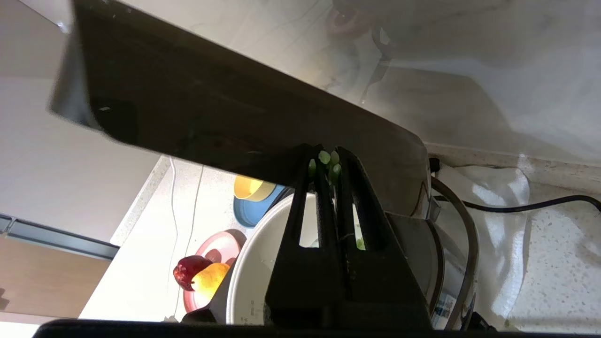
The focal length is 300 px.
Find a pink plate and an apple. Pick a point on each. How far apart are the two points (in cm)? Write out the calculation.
Pink plate: pixel (219, 248), depth ≈ 69.9 cm
Apple: pixel (195, 263), depth ≈ 65.0 cm
Gap across the image ≈ 4.6 cm
Depth gap = 69.9 − 65.0 = 4.9 cm
Distance = √(gap across the image² + depth gap²) = √(4.6² + 4.9²) = 6.7 cm
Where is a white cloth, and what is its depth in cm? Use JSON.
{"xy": [491, 187], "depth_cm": 42.8}
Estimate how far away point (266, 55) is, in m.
0.420
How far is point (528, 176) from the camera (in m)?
0.404
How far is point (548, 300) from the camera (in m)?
0.335
